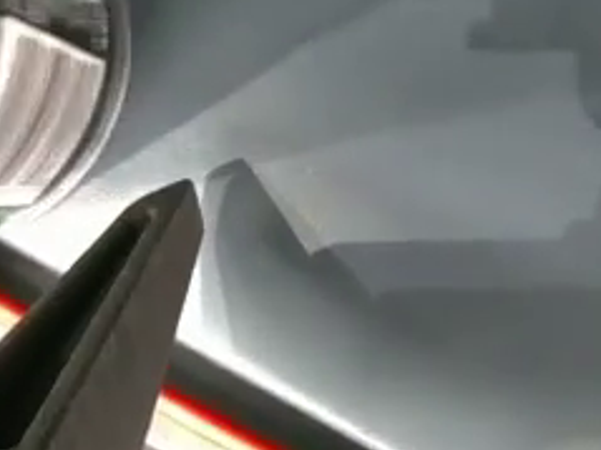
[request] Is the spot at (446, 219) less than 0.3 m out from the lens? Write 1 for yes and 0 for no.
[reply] 1
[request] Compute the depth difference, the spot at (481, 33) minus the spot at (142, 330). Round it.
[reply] 0.04 m.
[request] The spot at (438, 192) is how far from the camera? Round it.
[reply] Depth: 0.15 m.
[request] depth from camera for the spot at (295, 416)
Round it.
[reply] Its depth is about 0.15 m.
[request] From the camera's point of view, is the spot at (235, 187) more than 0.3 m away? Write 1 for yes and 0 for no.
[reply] 0
